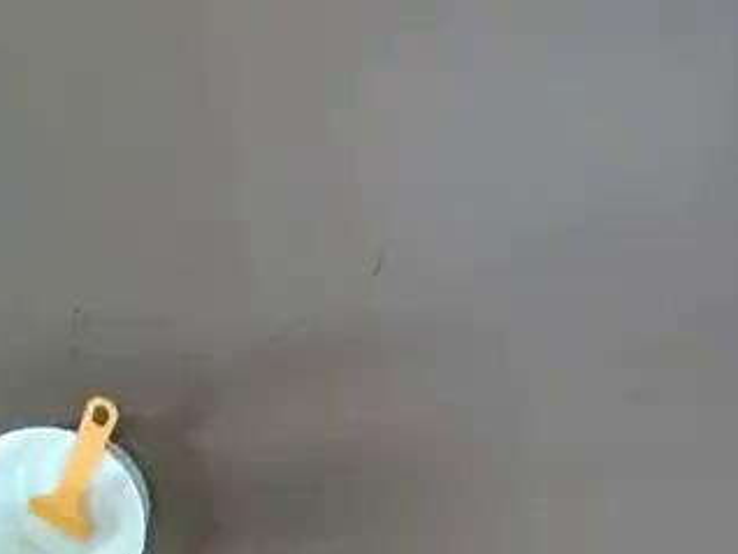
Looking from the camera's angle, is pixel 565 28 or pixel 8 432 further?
pixel 8 432

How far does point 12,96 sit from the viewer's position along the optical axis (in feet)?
1.91

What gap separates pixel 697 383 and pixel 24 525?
43.7cm

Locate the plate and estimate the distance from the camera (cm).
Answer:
(38, 529), 58.1 cm

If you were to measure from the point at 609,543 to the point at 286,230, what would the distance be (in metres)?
0.29

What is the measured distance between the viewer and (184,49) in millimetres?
573

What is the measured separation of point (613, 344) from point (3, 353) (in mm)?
391

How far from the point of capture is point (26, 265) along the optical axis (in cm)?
58.9

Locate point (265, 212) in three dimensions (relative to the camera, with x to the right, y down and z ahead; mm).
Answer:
(-64, -41, 576)

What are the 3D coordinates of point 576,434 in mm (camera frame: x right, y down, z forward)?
(134, 102, 569)

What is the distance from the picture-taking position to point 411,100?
22.21 inches

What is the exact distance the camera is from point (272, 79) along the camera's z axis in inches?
22.44

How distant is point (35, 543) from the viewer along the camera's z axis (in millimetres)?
580

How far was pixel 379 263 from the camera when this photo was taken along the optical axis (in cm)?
57.2

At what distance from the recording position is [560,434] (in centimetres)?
57.0

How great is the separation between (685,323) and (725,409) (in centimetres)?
6.2
